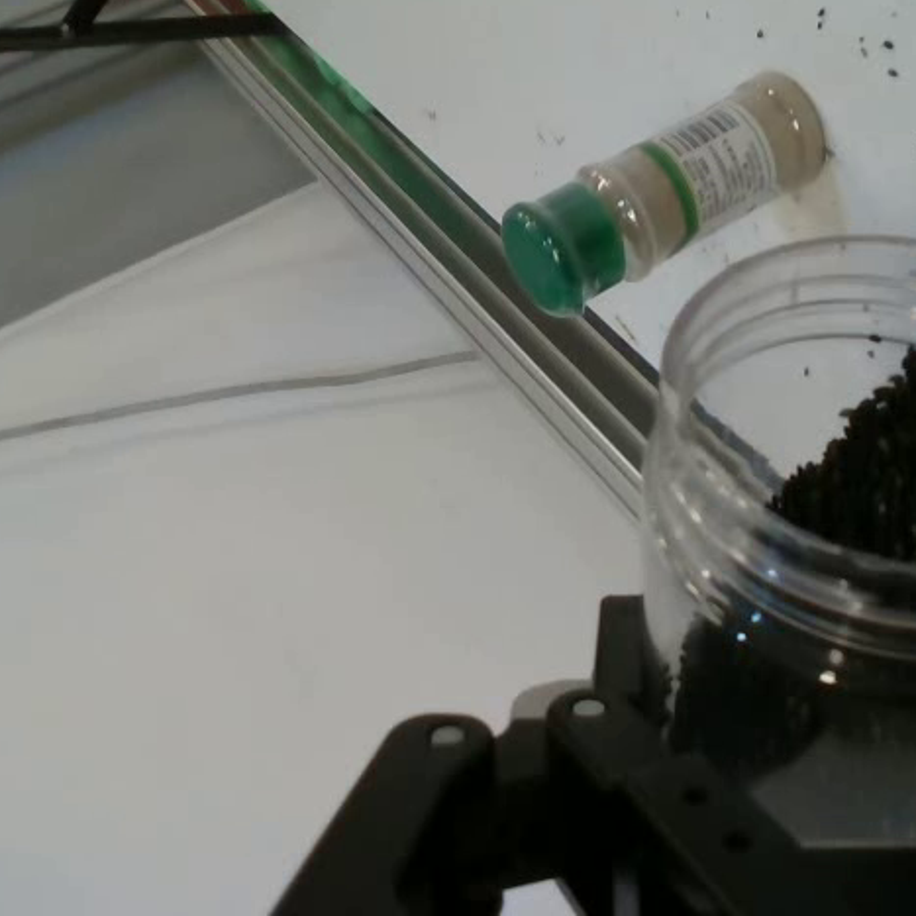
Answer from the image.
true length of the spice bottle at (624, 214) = 11 cm
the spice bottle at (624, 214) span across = 3 cm
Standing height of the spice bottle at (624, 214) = 10 cm
